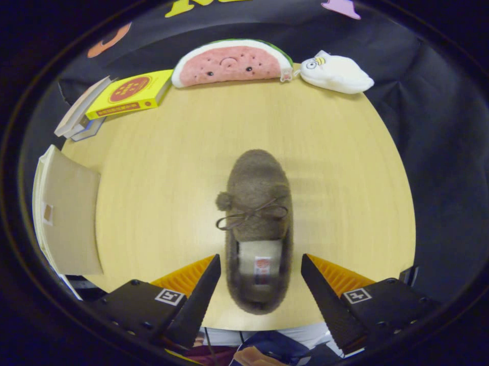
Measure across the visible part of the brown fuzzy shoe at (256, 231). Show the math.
Actual span ≈ 7.3 cm
Edge pixels: (225, 233), (293, 230)
Span in the image = √((293 − 225)² + (233 − 230)²) = 68 px
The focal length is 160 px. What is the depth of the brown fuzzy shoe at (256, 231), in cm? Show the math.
Depth = focal length × actual span / span in the image = 160 × 7.3 / 68 = 17.2 cm
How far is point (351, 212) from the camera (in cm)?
25.1
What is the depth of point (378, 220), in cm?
24.9
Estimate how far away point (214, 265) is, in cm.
12.4
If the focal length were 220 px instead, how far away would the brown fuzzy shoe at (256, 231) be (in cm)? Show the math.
Depth = focal length × actual span / span in the image = 220 × 7.3 / 68 = 23.6 cm
